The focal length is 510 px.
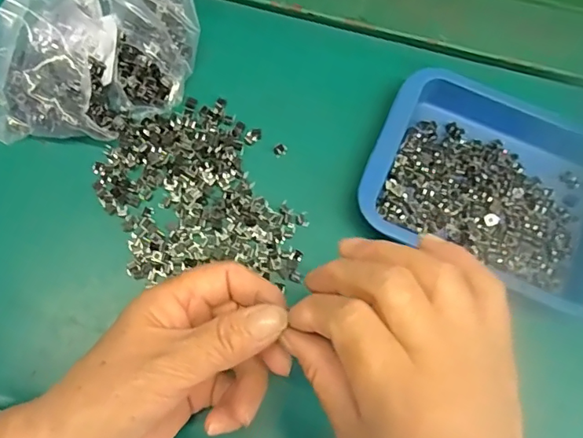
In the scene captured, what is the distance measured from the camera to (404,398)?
0.183 m

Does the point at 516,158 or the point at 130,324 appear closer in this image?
the point at 130,324

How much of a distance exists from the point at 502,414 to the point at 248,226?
17.3cm

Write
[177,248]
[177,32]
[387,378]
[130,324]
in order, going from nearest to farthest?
1. [387,378]
2. [130,324]
3. [177,248]
4. [177,32]

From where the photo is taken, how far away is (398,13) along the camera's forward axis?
37.0 centimetres

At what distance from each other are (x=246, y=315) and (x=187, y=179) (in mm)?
124

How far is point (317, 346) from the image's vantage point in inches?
8.64

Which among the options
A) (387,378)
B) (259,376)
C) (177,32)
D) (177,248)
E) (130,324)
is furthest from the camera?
(177,32)

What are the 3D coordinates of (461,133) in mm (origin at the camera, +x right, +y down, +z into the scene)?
(108, -55, 358)

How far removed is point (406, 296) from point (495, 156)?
19.3 centimetres

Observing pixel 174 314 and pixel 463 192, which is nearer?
pixel 174 314

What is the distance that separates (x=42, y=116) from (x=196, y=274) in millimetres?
156

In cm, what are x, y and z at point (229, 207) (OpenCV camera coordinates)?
(-4.0, -0.6, 31.8)

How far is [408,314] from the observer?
0.194m

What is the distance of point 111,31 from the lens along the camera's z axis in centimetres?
31.1

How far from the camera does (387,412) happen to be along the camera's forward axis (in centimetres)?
18.4

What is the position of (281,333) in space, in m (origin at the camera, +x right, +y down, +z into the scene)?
(-0.005, 0.052, 0.228)

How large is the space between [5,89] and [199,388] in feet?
0.714

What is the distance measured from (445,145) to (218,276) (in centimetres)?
18.7

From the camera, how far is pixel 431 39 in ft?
1.225

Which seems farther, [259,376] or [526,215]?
[526,215]

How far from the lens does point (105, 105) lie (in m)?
0.316

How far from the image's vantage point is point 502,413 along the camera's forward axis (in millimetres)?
197
